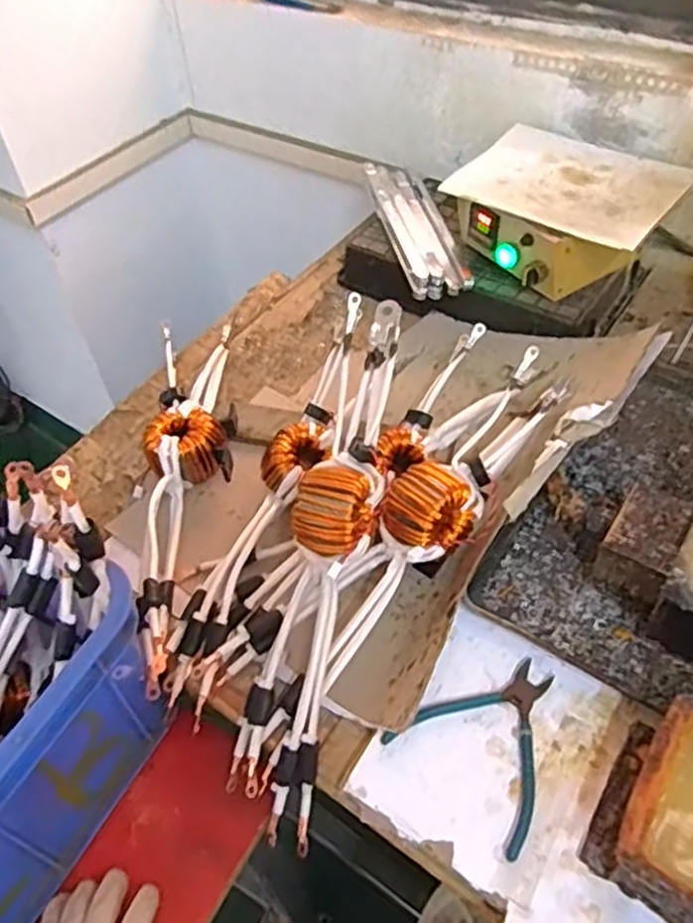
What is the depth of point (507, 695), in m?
0.567
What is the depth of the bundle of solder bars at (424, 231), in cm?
98.9
